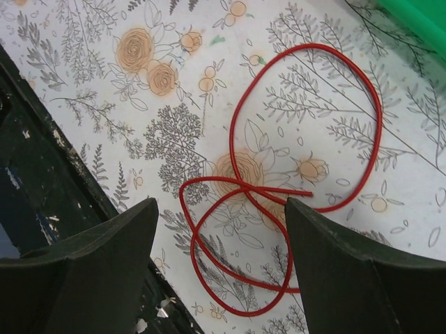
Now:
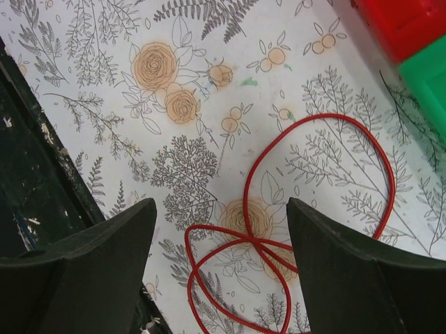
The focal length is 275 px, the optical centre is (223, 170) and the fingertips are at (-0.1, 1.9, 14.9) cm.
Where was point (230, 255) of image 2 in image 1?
[227, 213]
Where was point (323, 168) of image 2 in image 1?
[302, 102]
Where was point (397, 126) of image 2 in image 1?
[369, 40]
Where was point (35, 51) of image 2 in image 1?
[40, 66]
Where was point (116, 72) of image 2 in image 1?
[103, 65]
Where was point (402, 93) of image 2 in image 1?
[367, 7]
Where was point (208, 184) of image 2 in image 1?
[196, 146]
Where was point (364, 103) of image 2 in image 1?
[330, 27]
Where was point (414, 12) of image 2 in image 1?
out of view
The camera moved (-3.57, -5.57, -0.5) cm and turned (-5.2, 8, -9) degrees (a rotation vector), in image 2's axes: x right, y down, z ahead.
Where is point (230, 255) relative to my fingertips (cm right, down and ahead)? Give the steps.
Match in image 1: (227, 213)
Lens distortion: small
Without the rotation = (227, 213) rotated by (5.2, -8, 9) degrees = (184, 185)
Shift in y = 185 − 255 = -70 px
Pixels from centre = 185 − 170 = 15 px
Depth = (focal length × move down − pixels from centre × move ahead) ÷ shift = (275 × (-5.57) − 15 × (-0.5)) ÷ (-70) = (-1531.75 − (-7.5)) ÷ (-70) = -1524.25 ÷ (-70) = 21.8 cm
Right of the camera = (x − centre x) × depth ÷ focal length = (230 − 223) × 21.8 ÷ 275 = 0.6 cm
Down from the camera = (y − centre y) × depth ÷ focal length = (255 − 170) × 21.8 ÷ 275 = 6.7 cm
Offset = (right, down, depth) − fingertips = (0.6, 6.7, 21.8) − (-0.1, 1.9, 14.9) = (0.7, 4.8, 6.9) cm
Between the fingers? no
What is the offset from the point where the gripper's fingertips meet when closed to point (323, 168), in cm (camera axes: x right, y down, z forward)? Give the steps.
Match in image 1: (302, 102)
Lens distortion: small
Without the rotation = (302, 102) rotated by (5.2, -8, 9) degrees = (275, 88)
Shift in y = 88 − 168 = -80 px
Pixels from centre = 88 − 170 = -82 px
Depth = (focal length × move down − pixels from centre × move ahead) ÷ shift = (275 × (-5.57) − (-82) × (-0.5)) ÷ (-80) = (-1531.75 − 41) ÷ (-80) = -1572.75 ÷ (-80) = 19.7 cm
Right of the camera = (x − centre x) × depth ÷ focal length = (323 − 223) × 19.7 ÷ 275 = 7.2 cm
Down from the camera = (y − centre y) × depth ÷ focal length = (168 − 170) × 19.7 ÷ 275 = -0.1 cm
Offset = (right, down, depth) − fingertips = (7.2, -0.1, 19.7) − (-0.1, 1.9, 14.9) = (7.3, -2.0, 4.8) cm
Between the fingers? no
